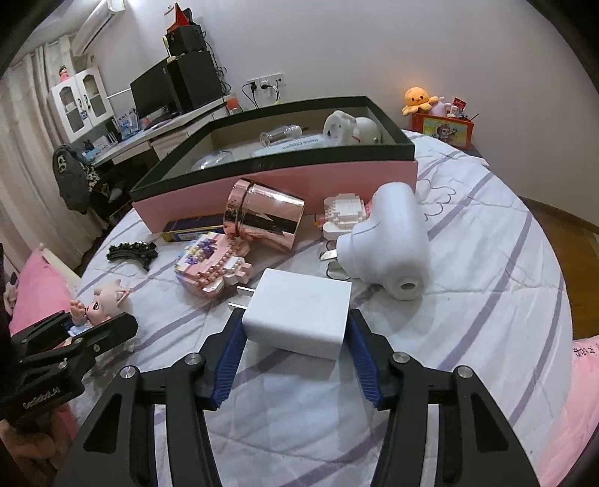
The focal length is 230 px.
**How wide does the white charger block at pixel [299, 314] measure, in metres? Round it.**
0.04 metres.

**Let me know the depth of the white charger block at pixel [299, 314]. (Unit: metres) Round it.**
0.11 metres.

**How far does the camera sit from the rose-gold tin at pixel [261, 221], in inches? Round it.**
6 inches.

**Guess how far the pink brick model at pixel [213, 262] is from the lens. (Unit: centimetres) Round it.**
15 centimetres.

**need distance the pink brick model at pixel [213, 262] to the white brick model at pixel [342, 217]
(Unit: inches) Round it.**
4 inches.

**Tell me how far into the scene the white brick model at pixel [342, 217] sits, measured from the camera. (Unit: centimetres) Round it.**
15 centimetres.

